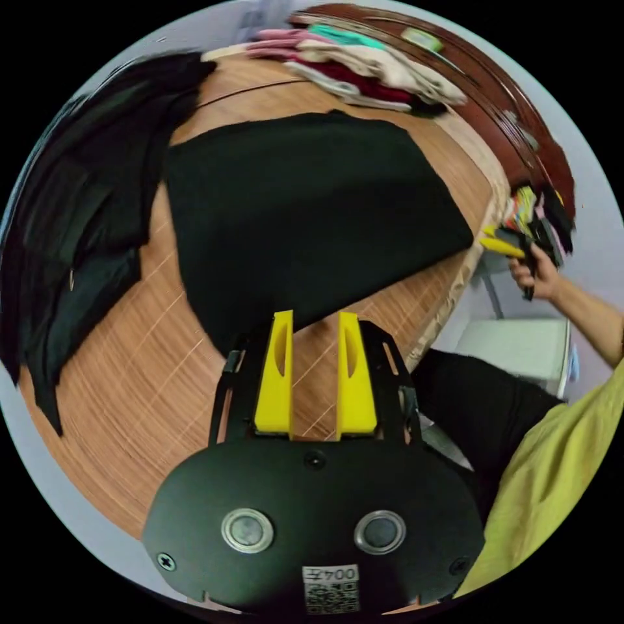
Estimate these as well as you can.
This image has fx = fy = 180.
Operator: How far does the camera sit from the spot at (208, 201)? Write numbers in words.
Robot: one hundred seventy millimetres
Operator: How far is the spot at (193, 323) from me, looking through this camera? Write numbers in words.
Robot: one hundred eighty millimetres
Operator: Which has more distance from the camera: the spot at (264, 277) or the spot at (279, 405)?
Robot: the spot at (264, 277)
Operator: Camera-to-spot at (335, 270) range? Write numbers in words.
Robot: two hundred millimetres
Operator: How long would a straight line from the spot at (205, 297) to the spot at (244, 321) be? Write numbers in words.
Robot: fifty millimetres
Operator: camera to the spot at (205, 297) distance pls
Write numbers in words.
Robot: one hundred seventy-four millimetres
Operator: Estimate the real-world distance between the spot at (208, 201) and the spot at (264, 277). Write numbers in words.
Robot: one hundred twenty-one millimetres
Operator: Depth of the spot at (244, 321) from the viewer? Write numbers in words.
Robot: one hundred eighty-one millimetres
